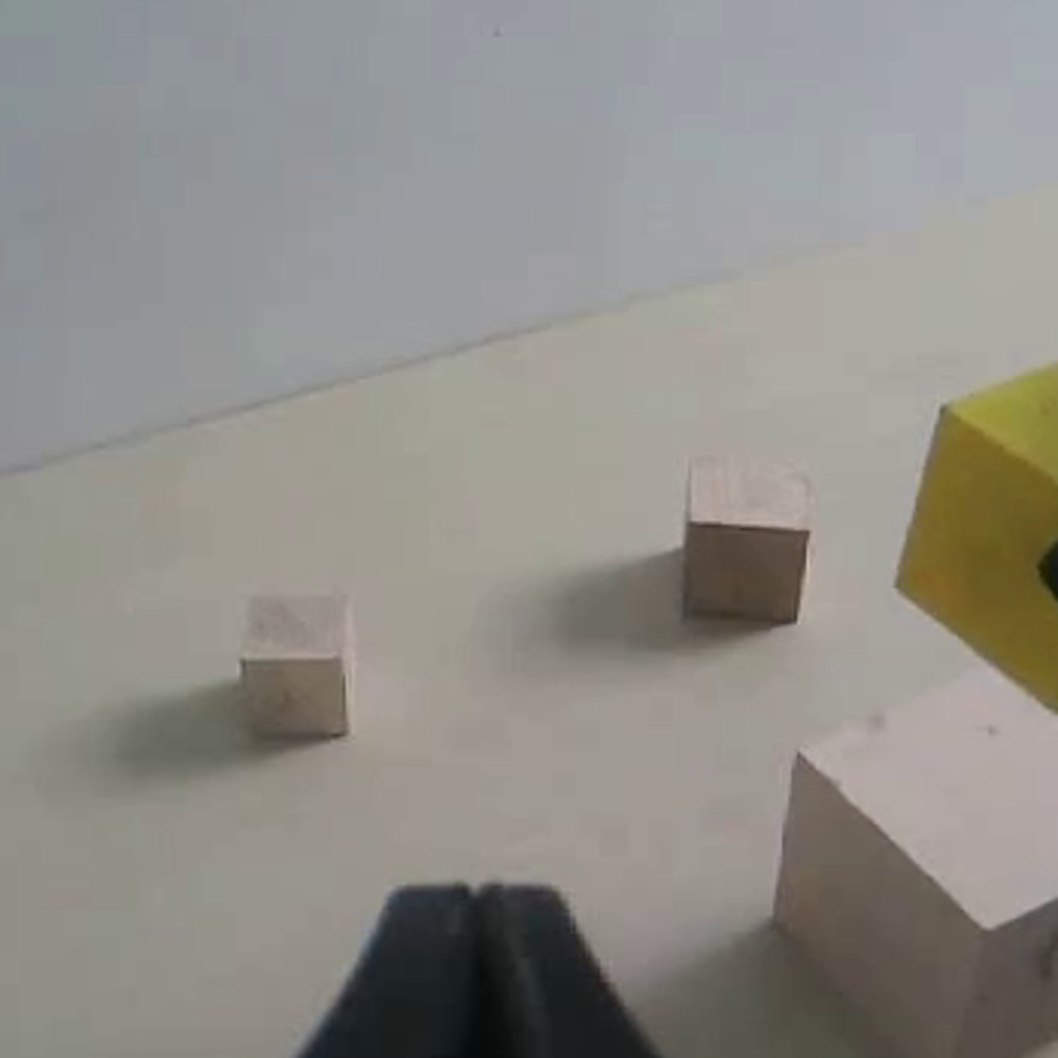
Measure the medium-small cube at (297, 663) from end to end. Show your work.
Actual span ≈ 5.3 cm
Opposite edges: (297, 598), (297, 735)
Span in pixels = 735 - 598 = 137 px
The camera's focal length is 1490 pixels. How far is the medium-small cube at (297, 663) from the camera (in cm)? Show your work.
Distance from the camera = focal length · actual span / span in pixels = 1490 · 5.3 / 137 = 57.6 cm
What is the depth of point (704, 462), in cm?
63.7
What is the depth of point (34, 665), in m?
0.619
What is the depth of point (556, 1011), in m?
0.094
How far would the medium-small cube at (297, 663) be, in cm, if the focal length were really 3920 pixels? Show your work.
Distance from the camera = focal length · actual span / span in pixels = 3920 · 5.3 / 137 = 151.6 cm
